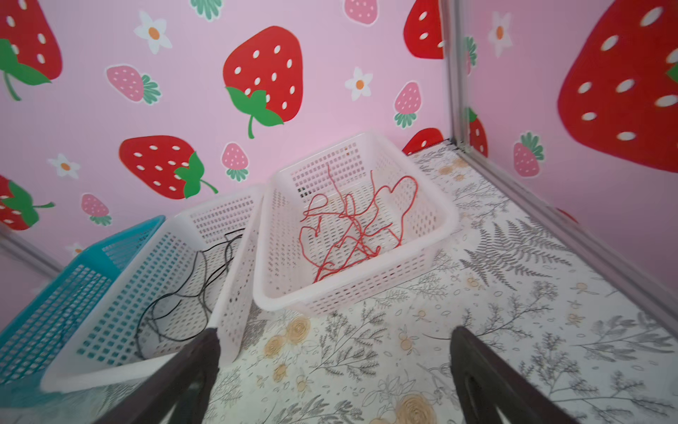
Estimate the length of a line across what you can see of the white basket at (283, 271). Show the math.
Physical size ≈ 26.1 cm
Edge pixels: (256, 261), (435, 185)
Apparent size = √((435 - 256)² + (261 - 185)²) = 194 px
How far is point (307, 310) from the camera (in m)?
0.32
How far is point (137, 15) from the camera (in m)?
0.44
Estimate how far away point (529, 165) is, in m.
0.41
